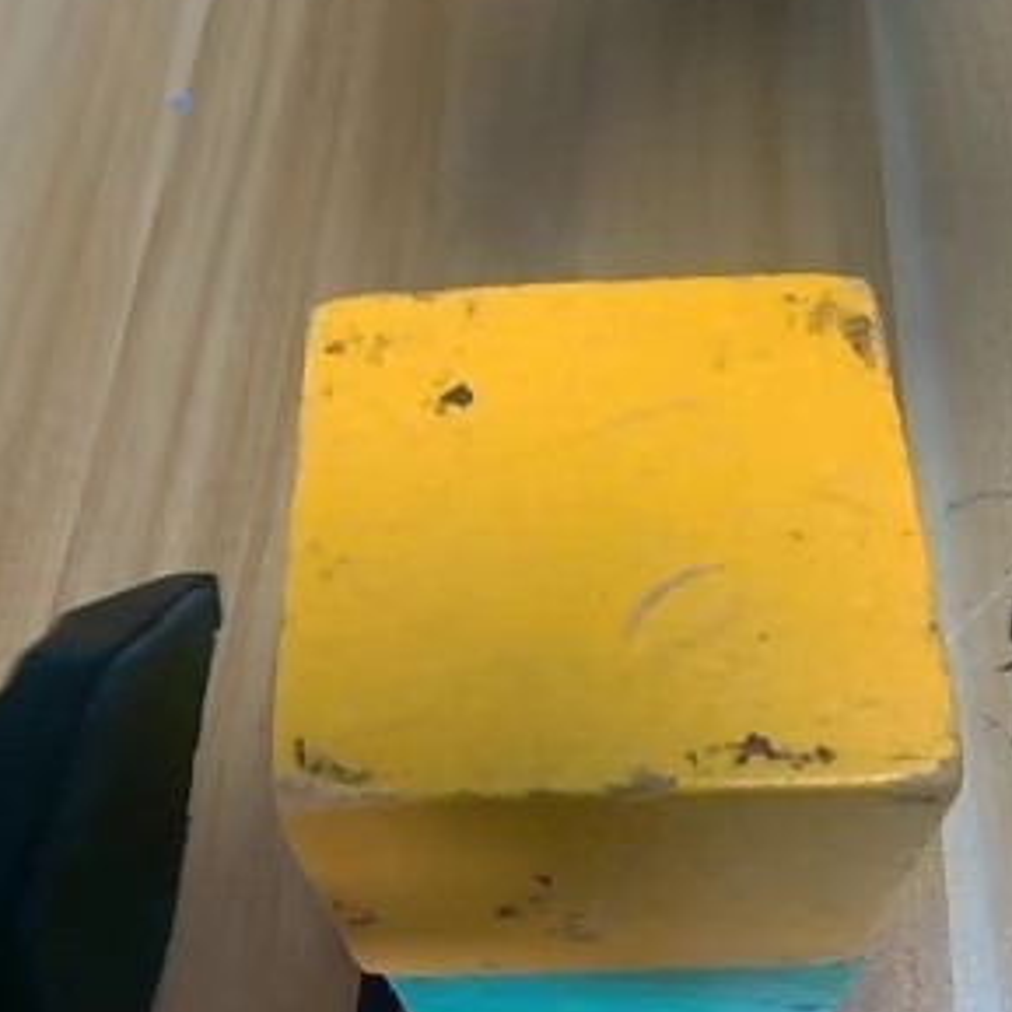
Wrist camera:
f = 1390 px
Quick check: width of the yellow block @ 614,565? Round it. Approximately 4 cm.
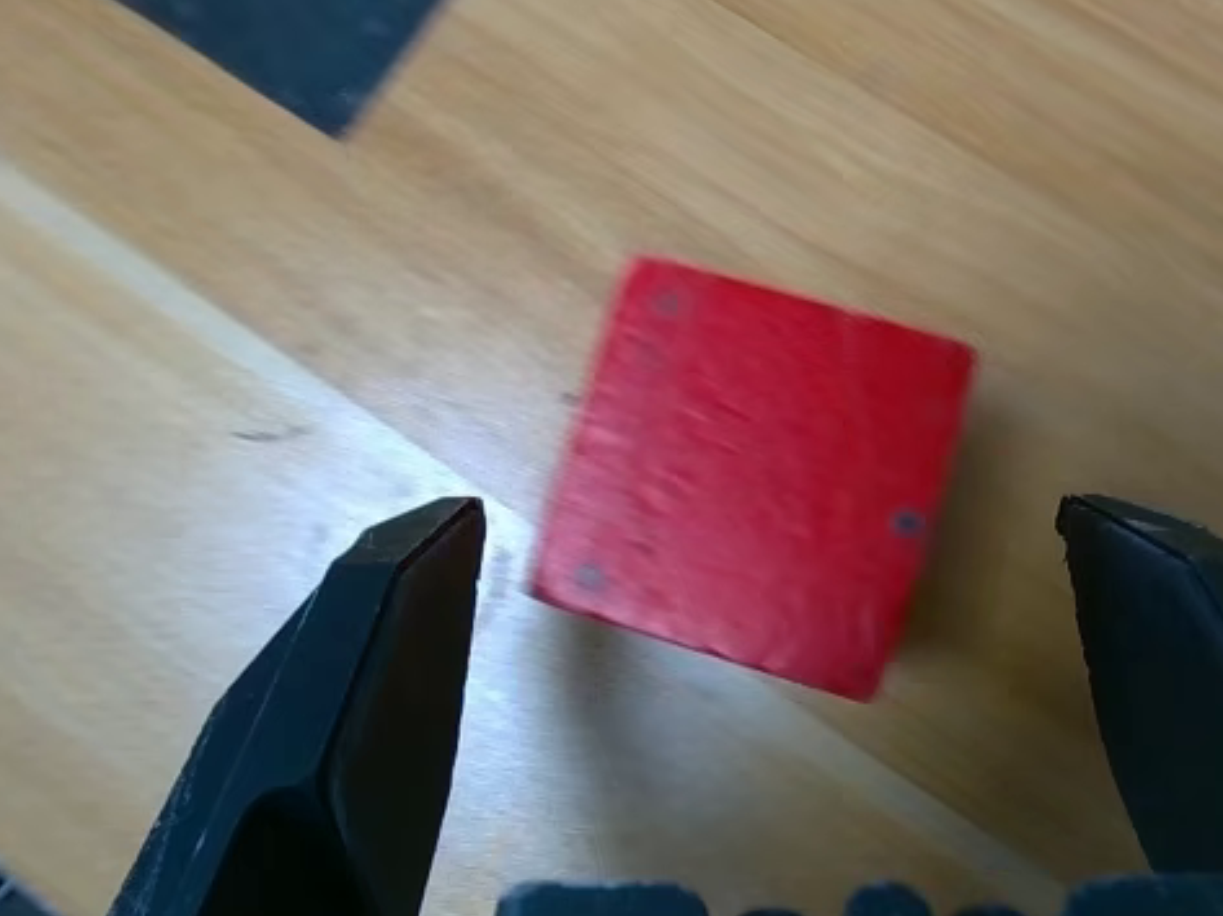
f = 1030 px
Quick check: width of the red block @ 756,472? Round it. Approximately 4 cm.
